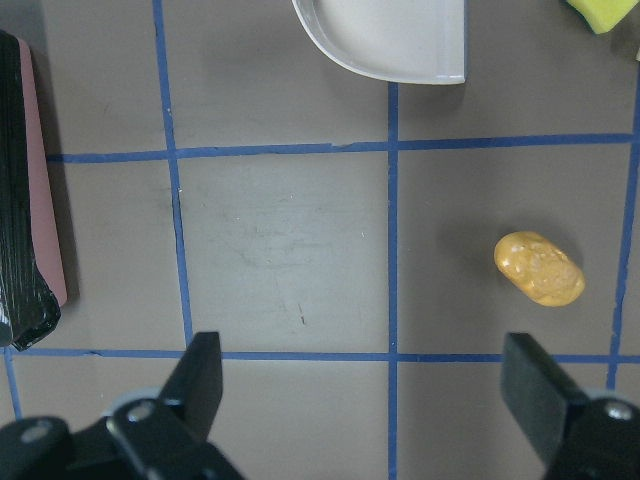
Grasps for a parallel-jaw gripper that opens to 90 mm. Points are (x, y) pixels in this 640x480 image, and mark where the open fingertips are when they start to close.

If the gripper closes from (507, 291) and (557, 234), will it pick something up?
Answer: Yes

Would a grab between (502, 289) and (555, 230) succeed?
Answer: Yes

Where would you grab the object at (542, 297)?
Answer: [[508, 292], [563, 239]]

